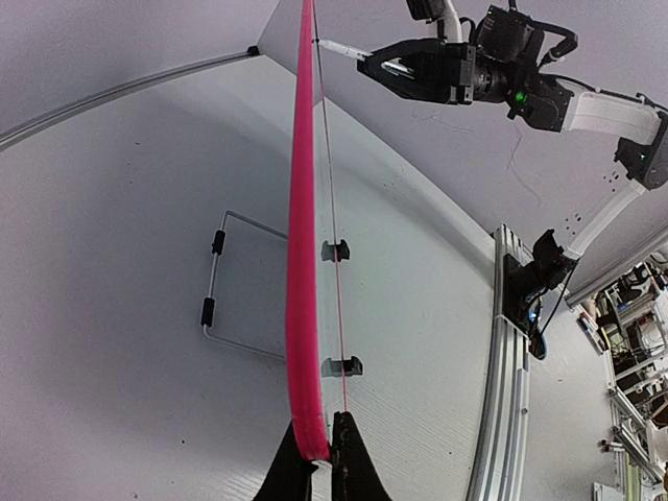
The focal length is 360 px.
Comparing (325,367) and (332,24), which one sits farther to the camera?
(332,24)

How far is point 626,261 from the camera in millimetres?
677

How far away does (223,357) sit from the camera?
0.315 meters

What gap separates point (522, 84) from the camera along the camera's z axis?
0.345 m

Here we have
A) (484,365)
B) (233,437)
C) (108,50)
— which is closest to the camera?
(233,437)

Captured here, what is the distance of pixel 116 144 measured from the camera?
0.390 meters

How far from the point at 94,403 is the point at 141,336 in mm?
76

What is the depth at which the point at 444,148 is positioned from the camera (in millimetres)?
750

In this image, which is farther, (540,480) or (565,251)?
(565,251)

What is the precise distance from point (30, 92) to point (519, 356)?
0.853 m

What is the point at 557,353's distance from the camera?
25.09 inches

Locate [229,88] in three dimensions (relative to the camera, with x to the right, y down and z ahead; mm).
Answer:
(-176, -285, 591)

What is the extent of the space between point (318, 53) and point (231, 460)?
0.780 m

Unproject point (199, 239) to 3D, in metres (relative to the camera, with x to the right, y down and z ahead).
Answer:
(-0.139, -0.005, 0.379)

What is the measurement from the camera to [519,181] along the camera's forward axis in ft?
2.349

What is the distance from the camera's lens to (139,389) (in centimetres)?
25.6

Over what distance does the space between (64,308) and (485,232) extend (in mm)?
853

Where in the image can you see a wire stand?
(208, 311)
